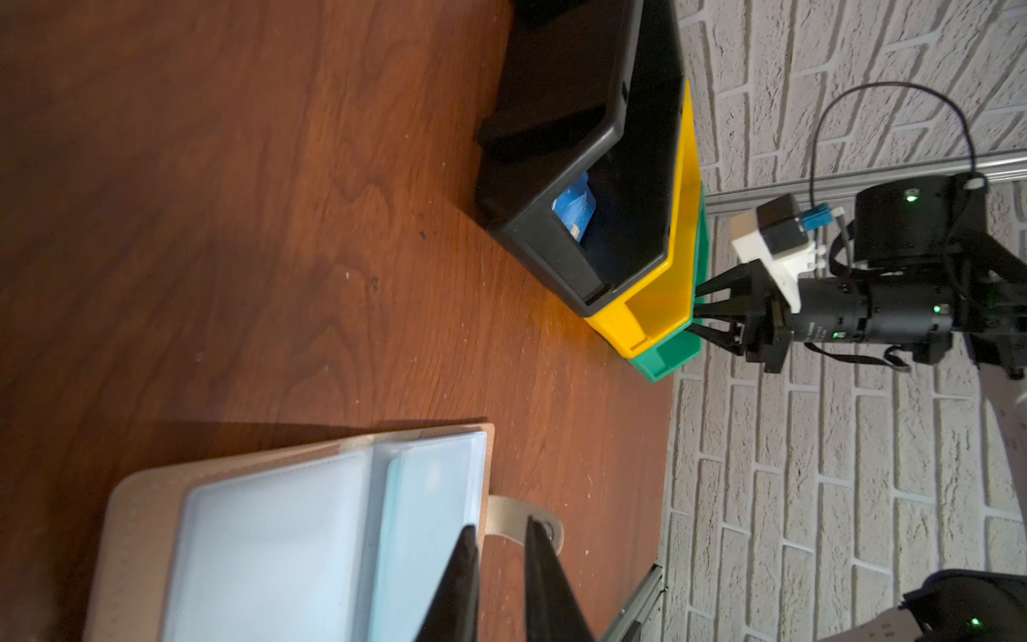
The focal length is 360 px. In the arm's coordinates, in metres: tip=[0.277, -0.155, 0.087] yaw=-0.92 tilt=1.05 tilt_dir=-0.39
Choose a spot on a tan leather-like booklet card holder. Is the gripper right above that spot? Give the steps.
Tan leather-like booklet card holder: at (278, 527)
Spot straight below the gripper: (344, 468)
Error right in the picture ≈ -0.023 m
Error up in the picture ≈ -0.012 m
Picture right, in the arm's axes = (cos(yaw), sin(yaw)) = (cos(-0.92), sin(-0.92)) = (0.606, -0.796)
Picture up, in the arm's axes = (-sin(yaw), cos(yaw)) = (0.796, 0.606)
Move = error right × picture right + error up × picture up = -0.023 × (0.606, -0.796) + (-0.012) × (0.796, 0.606) = (-0.023, 0.011) m
New position = tip + move = (0.277, -0.155) + (-0.023, 0.011) = (0.254, -0.144) m
Distance to move = √((-0.023)² + 0.011²) = 0.025 m
Lined up (within 0.02 m)? 0.025 ≥ 0.02, so no
